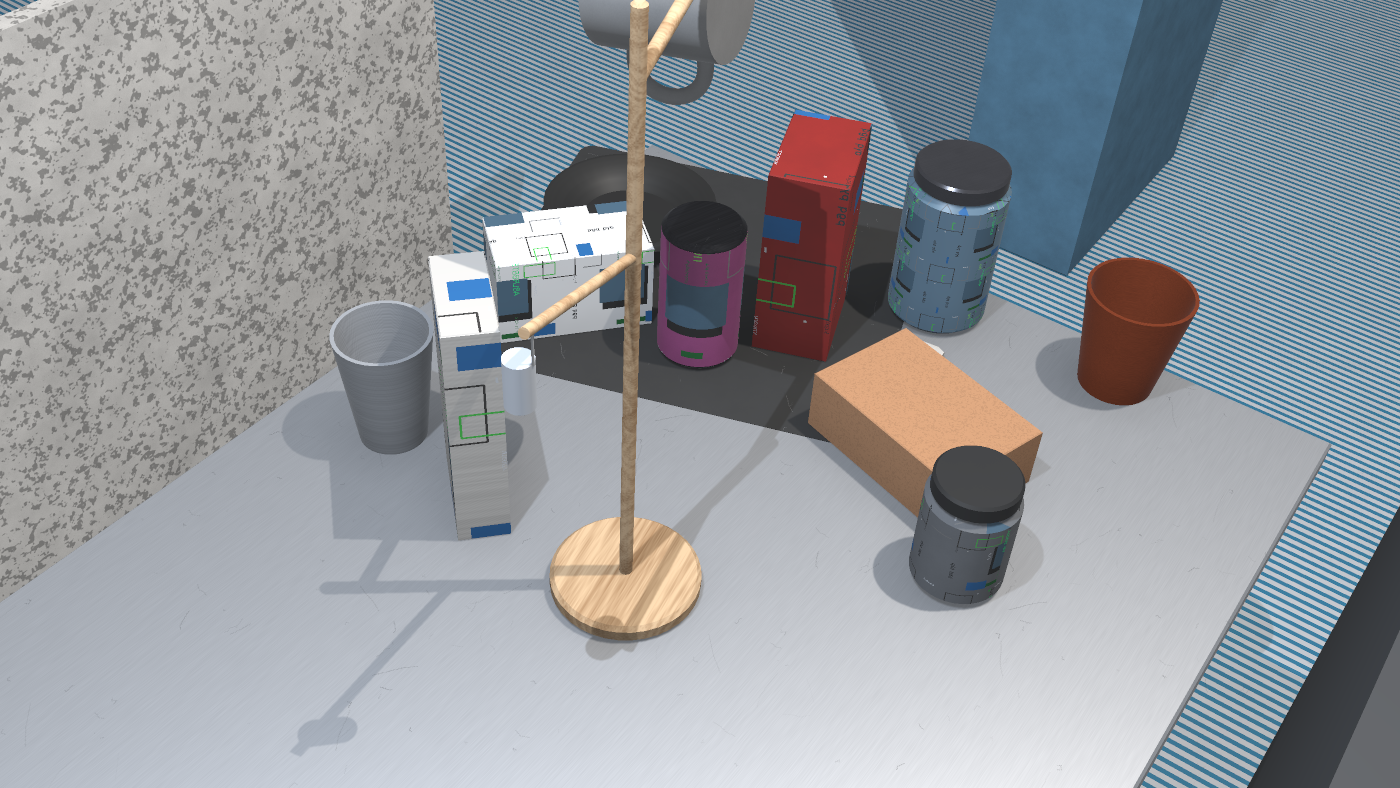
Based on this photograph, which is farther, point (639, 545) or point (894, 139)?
point (894, 139)

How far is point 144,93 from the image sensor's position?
1.25 meters

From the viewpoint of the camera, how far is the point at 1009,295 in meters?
2.40

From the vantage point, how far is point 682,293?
44.08 inches

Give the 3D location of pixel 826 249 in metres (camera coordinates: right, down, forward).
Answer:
(0.096, -0.110, 1.112)

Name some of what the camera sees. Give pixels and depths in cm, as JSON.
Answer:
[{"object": "jar", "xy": [967, 524], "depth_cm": 95.0}, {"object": "box", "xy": [559, 264], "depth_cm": 114.4}]

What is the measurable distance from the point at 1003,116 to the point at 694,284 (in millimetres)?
1386

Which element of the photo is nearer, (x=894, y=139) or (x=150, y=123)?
(x=150, y=123)

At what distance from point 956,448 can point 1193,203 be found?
1.84 meters

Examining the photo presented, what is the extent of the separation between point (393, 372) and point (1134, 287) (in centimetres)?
58.4

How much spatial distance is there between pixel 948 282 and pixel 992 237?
50 mm

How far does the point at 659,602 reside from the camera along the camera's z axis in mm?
974

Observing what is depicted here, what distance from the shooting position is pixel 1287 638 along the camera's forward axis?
189.8cm

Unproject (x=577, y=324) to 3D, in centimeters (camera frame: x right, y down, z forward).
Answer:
(-10.0, -5.7, 118.9)

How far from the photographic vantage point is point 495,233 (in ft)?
3.81

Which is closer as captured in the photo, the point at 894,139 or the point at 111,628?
the point at 111,628

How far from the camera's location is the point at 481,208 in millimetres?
2511

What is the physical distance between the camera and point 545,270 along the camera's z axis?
114.4cm
